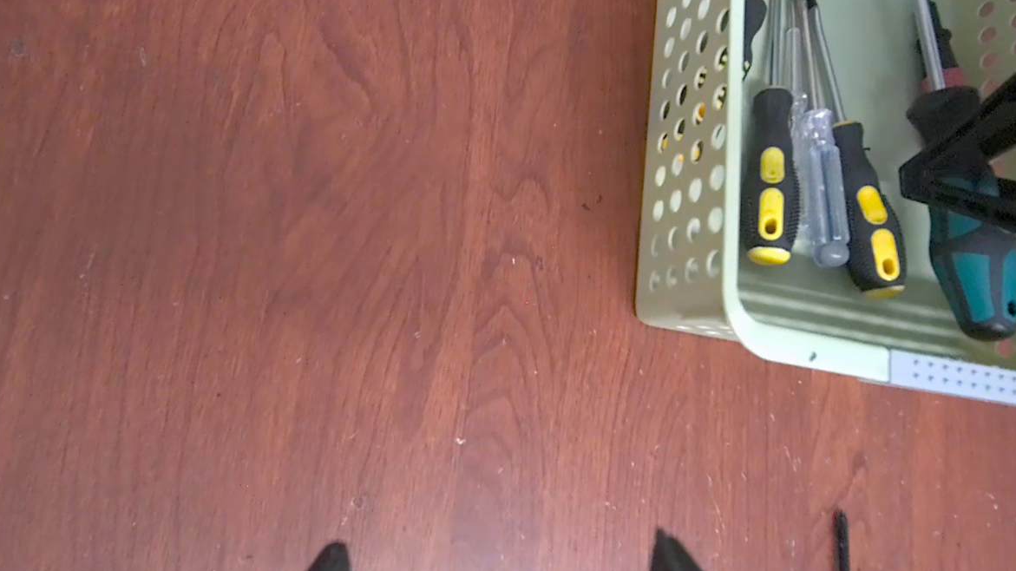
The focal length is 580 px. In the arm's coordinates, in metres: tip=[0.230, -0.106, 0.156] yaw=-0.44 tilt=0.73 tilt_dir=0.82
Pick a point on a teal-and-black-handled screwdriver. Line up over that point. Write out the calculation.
Teal-and-black-handled screwdriver: pixel (974, 269)
Going straight down, the gripper lands at: (411, 436)
Gap right in the image ≈ 0.249 m
Gap up in the image ≈ 0.065 m
Image right, in the arm's axes = (cos(yaw), sin(yaw)) = (cos(-0.44), sin(-0.44)) = (0.905, -0.426)
Image up, in the arm's axes = (-sin(yaw), cos(yaw)) = (0.426, 0.905)
Move = gap right × image right + gap up × image up = 0.249 × (0.905, -0.426) + 0.065 × (0.426, 0.905) = (0.253, -0.047) m
Goal = tip + move = (0.230, -0.106) + (0.253, -0.047) = (0.483, -0.153) m
Length of the move = √(0.253² + (-0.047)²) = 0.257 m
Lined up to begin with (within 0.02 m)? 0.257 ≥ 0.02, so no
